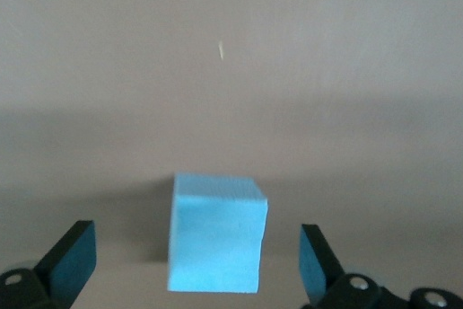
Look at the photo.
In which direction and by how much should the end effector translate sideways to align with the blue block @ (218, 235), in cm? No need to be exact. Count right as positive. 1
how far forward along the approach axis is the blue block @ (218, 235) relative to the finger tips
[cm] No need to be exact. 3
